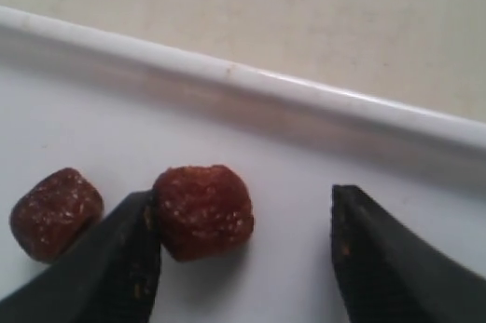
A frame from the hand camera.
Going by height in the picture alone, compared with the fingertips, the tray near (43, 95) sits higher.
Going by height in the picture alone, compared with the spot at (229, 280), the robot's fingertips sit higher.
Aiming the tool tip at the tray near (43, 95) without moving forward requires 66mm left and 19mm up.
